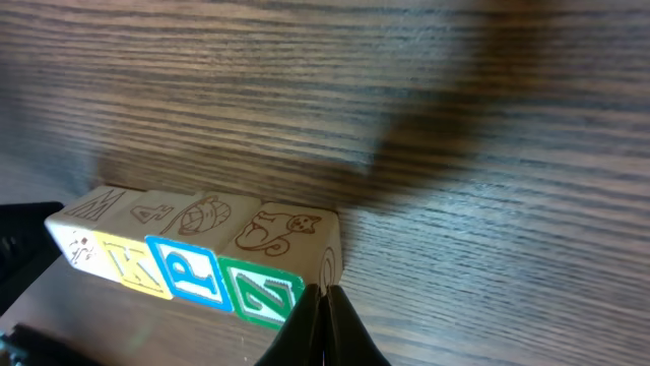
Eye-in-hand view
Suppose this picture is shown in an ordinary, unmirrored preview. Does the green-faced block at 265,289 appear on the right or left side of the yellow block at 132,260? right
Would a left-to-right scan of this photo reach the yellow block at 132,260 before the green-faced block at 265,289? yes
